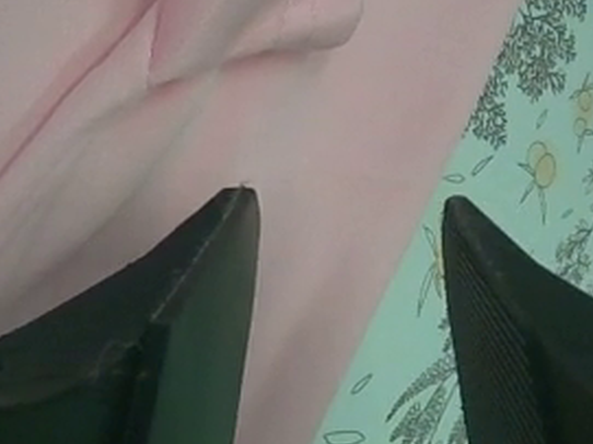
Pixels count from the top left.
**Question:** Could you estimate how far pixel <149, 132> is from the camera (inches)? A rough figure will do. Tell me briefly.
**Answer:** Relative to the camera, pixel <149, 132> sits at a depth of 7 inches.

**Question:** From this vantage point, how far off is pixel <362, 243> (inches)? A rough figure will do. Tell me briefly.
**Answer:** Measured from the camera, pixel <362, 243> is 9 inches away.

**Question:** what depth is pixel <373, 197> at
Report lengths in inches. A rough figure will do. Tell me briefly.
**Answer:** The estimated depth of pixel <373, 197> from the camera is 9 inches.

